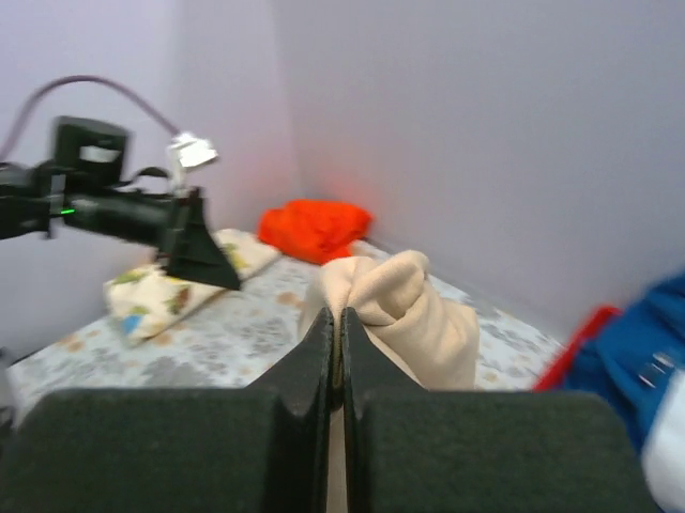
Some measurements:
**Do you think point (250,231) or point (259,268) is closer to the camera?
[A] point (259,268)
[B] point (250,231)**
A

**Give me the depth of point (283,148).
[A] 1052 mm
[B] 1552 mm
[C] 713 mm**
A

**i need the depth for point (79,227)
[A] 441 mm
[B] 667 mm**
A

**Between point (250,231) and point (79,227), how far is it?
[A] 63 mm
[B] 297 mm
[C] 645 mm
[D] 137 mm**
C

**How far back from the lens is point (155,67)?
[A] 782 mm
[B] 510 mm**
A

**Q: distance between point (283,148) and point (637,136)?
[A] 1396 mm
[B] 2581 mm
[C] 755 mm
[D] 4770 mm**
C

**Given 350 mm, is point (467,299) nearer the camera than that?
[A] Yes
[B] No**
B

**From the camera, how far is point (637,136)?
[A] 513 mm
[B] 273 mm**
A

